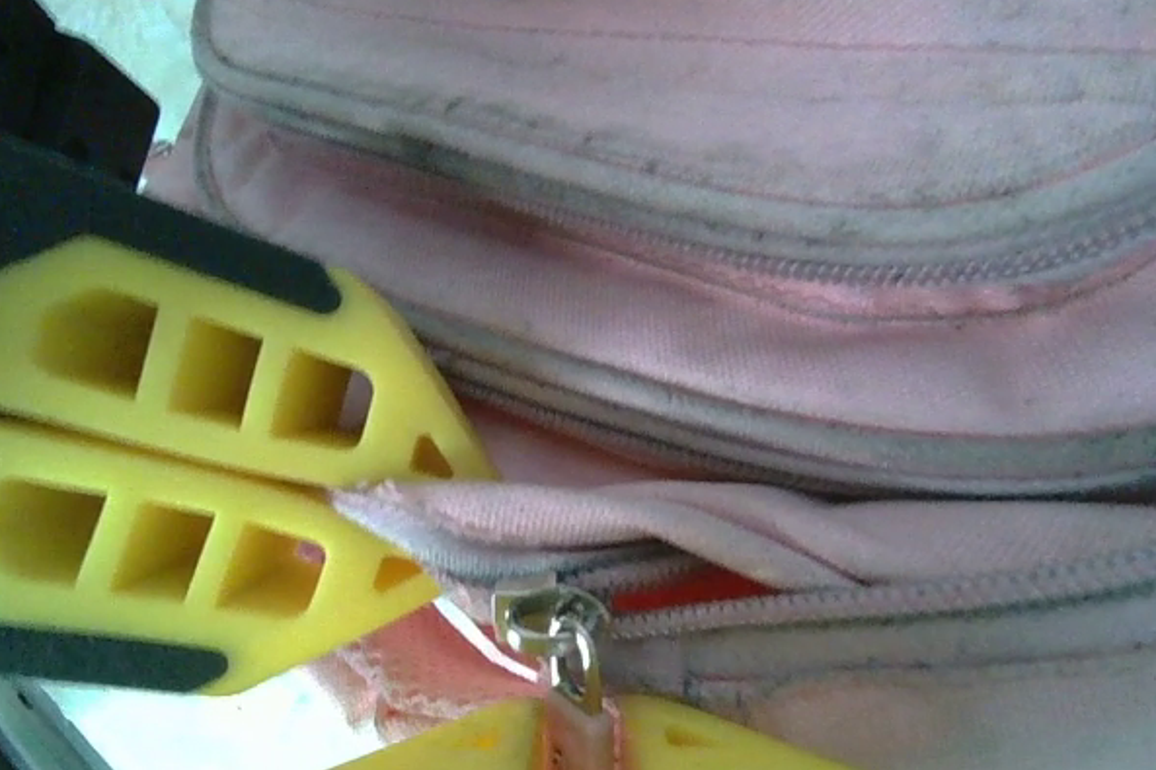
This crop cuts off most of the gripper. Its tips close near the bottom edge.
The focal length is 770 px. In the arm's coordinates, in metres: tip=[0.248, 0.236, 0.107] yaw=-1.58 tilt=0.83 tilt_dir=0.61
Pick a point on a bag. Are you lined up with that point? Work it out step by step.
Bag: at (794, 273)
Where the gripper would land if it went straight down: (584, 736)
Gap right in the picture ≈ 0.026 m
Gap up in the picture ≈ 0.056 m
Picture right, in the arm's axes = (cos(yaw), sin(yaw)) = (cos(-1.58), sin(-1.58)) = (-0.009, -1.000)
Picture up, in the arm's axes = (-sin(yaw), cos(yaw)) = (1.000, -0.009)
Move = gap right × picture right + gap up × picture up = 0.026 × (-0.009, -1.000) + 0.056 × (1.000, -0.009) = (0.056, -0.027) m
Goal = tip + move = (0.248, 0.236) + (0.056, -0.027) = (0.304, 0.209) m
Distance to move = √(0.056² + (-0.027)²) = 0.062 m
Lined up (within 0.02 m)? 0.062 ≥ 0.02, so no
